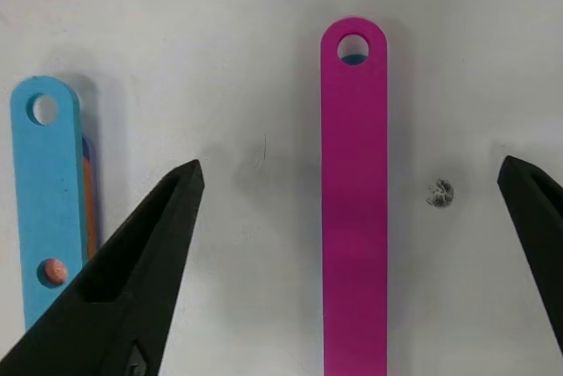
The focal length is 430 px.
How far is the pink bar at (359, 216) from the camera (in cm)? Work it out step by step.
True size ≈ 1.9 cm
Endpoints: (322, 217), (387, 216)
Apparent size = √((387 - 322)² + (217 - 216)²) = 65 px
Depth = focal length × true size / apparent size = 430 × 1.9 / 65 = 12.6 cm
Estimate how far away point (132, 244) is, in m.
0.098
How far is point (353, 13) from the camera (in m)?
0.135
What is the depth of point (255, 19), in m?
0.136
